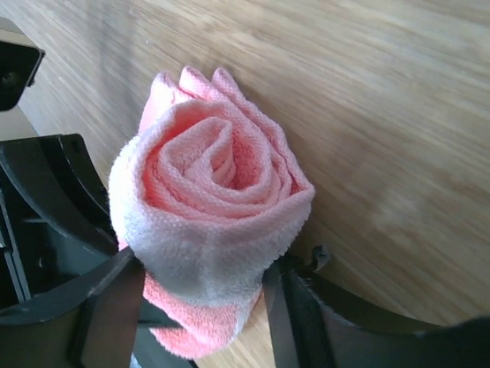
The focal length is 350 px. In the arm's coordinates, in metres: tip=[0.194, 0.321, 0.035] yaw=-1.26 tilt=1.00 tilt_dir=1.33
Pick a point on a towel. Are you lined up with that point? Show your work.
Towel: at (212, 194)
Spot straight below the gripper: (244, 237)
Gap right in the picture: about 0.021 m, after correcting for the viewing angle (in raw pixels, the point is left of the landing spot)
Gap up in the picture: about 0.036 m
Picture right, in the arm's axes = (cos(yaw), sin(yaw)) = (cos(-1.26), sin(-1.26)) = (0.306, -0.952)
Picture up, in the arm's axes = (-sin(yaw), cos(yaw)) = (0.952, 0.306)
Move = gap right * picture right + gap up * picture up = 0.021 * (0.306, -0.952) + 0.036 * (0.952, 0.306) = (0.041, -0.009) m
Target = tip + move = (0.194, 0.321) + (0.041, -0.009) = (0.235, 0.312) m
Length of the move = sqrt(0.041^2 + (-0.009)^2) = 0.042 m
Lined up (within 0.02 m)? 0.042 >= 0.02, so no
